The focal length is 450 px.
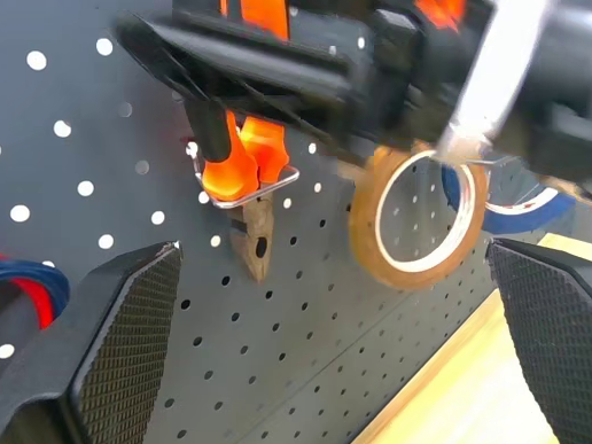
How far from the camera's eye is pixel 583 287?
0.074 m

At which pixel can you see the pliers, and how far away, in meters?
(246, 154), 0.178 meters

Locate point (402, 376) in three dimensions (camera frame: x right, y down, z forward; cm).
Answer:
(9.3, 13.7, 39.9)

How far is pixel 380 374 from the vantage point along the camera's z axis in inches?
14.69

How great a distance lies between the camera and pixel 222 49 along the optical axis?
4.43 inches

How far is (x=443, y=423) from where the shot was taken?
14.37 inches

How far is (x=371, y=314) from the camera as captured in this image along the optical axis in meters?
0.337

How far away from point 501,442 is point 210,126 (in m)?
0.335

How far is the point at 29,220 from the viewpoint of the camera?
6.50 inches

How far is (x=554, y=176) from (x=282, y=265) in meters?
0.156

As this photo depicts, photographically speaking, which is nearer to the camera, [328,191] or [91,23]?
[91,23]

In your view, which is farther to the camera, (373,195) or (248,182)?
(373,195)

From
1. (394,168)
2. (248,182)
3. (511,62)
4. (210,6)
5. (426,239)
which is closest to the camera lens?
(511,62)

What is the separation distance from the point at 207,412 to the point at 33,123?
0.581 ft

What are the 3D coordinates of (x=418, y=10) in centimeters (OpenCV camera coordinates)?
(3.4, -5.8, 12.2)

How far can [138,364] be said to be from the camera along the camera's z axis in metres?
0.077

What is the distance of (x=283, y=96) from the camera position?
4.64 inches

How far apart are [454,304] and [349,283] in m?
0.179
